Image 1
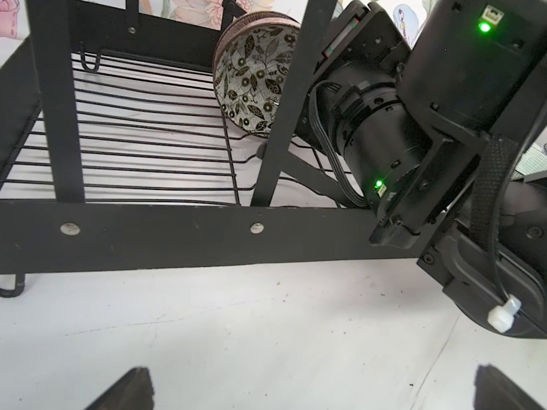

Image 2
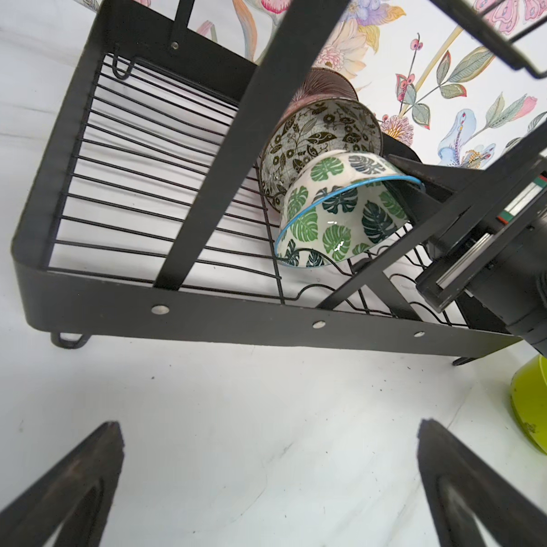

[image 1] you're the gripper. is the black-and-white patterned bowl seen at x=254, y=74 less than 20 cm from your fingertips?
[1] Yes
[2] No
[2]

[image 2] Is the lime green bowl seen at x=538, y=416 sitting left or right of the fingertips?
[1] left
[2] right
[2]

